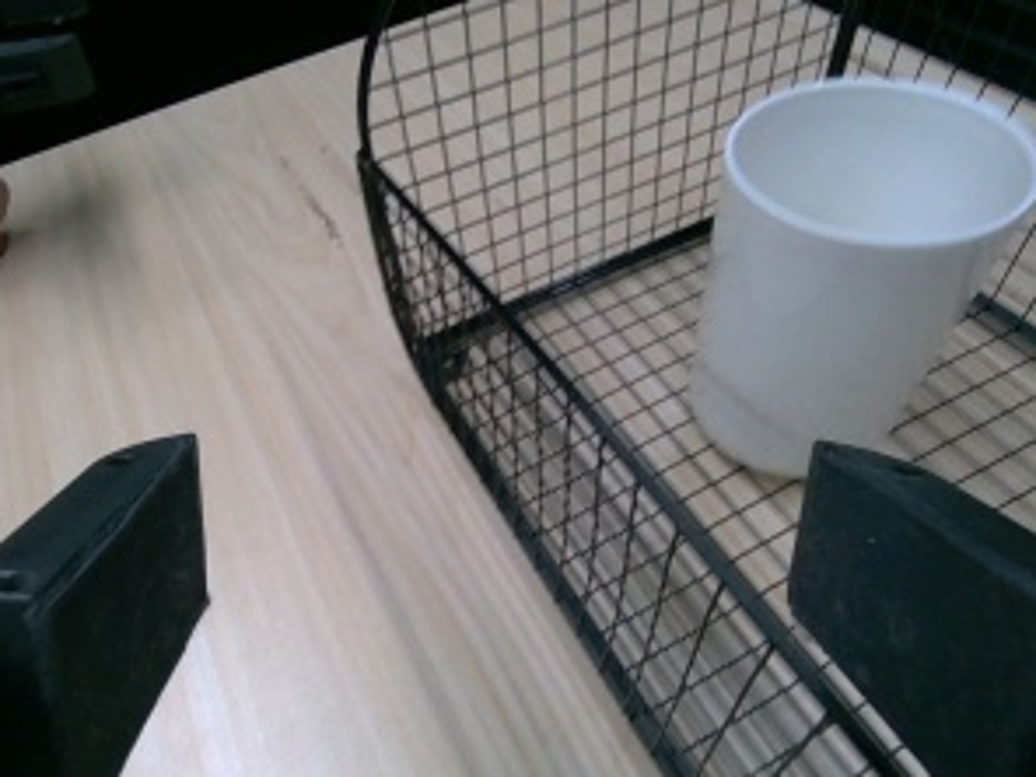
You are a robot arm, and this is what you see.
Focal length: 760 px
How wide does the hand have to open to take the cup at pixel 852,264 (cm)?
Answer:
That'd be about 6.8 centimetres.
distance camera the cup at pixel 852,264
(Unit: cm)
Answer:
About 17.6 centimetres from the camera.
